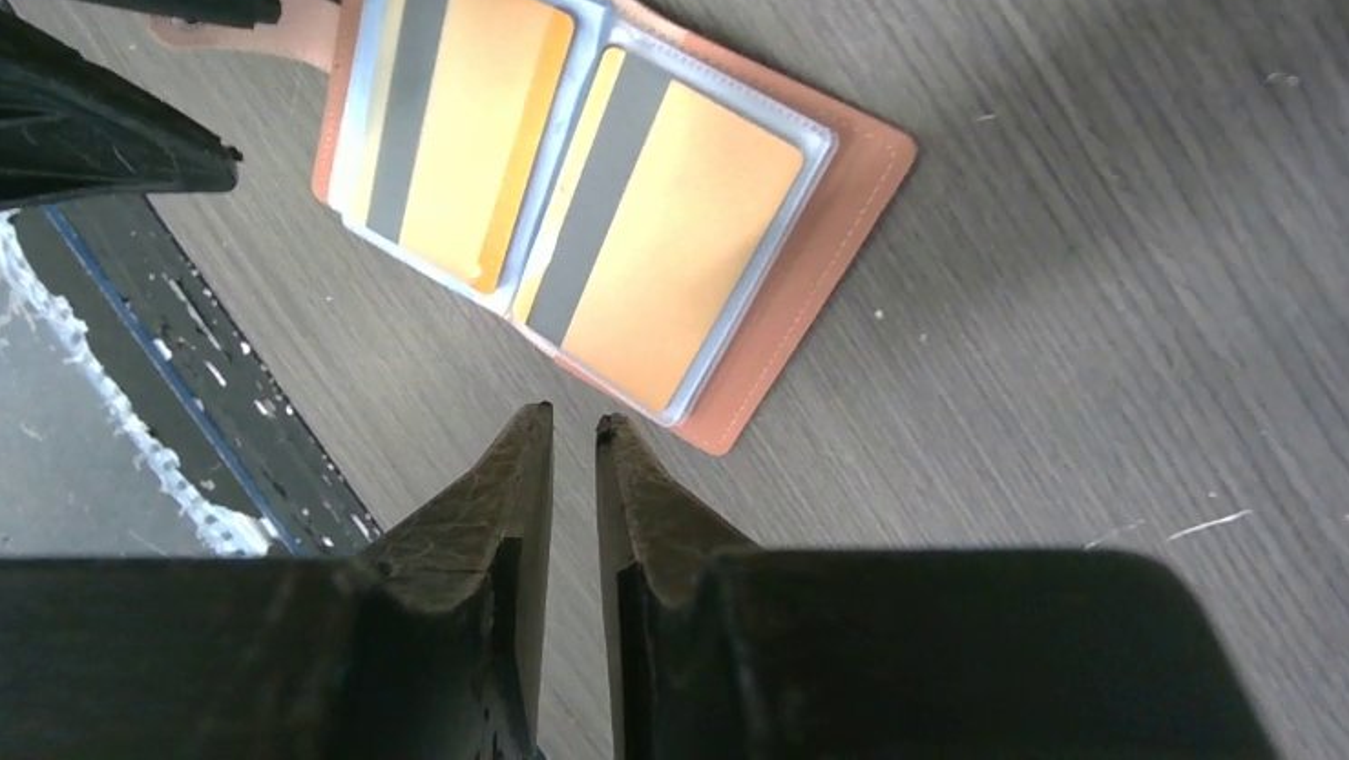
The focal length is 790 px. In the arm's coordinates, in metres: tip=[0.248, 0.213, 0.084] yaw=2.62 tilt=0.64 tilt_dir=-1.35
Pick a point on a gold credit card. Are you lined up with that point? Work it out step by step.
Gold credit card: at (679, 174)
Going straight down, the gripper lands at: (690, 307)
Error right in the picture ≈ -0.005 m
Error up in the picture ≈ 0.034 m
Picture right, in the arm's axes = (cos(yaw), sin(yaw)) = (cos(2.62), sin(2.62)) = (-0.867, 0.498)
Picture up, in the arm's axes = (-sin(yaw), cos(yaw)) = (-0.498, -0.867)
Move = error right × picture right + error up × picture up = -0.005 × (-0.867, 0.498) + 0.034 × (-0.498, -0.867) = (-0.013, -0.032) m
Goal = tip + move = (0.248, 0.213) + (-0.013, -0.032) = (0.235, 0.181) m
Distance to move = √((-0.013)² + (-0.032)²) = 0.035 m
Lined up (within 0.02 m)? 0.035 ≥ 0.02, so no
